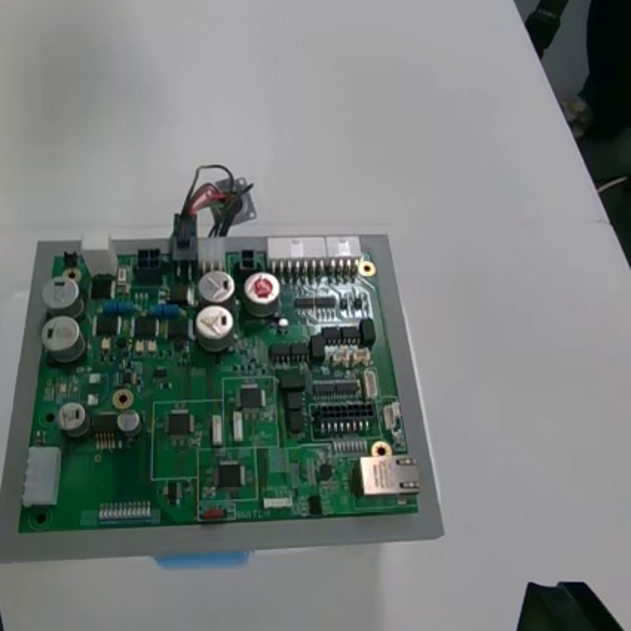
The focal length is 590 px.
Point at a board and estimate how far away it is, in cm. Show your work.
Location: (285, 428)
Edges: (36, 393), (395, 381)
Size in the image = sqrt((395 - 36)**2 + (393 - 381)**2) = 359 px
Actual size ~ 17.1 cm
Depth = focal length * actual size / size in the image = 590 * 17.1 / 359 = 28.1 cm
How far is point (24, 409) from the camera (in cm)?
27.1
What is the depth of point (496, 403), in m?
0.427
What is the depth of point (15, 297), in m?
0.336
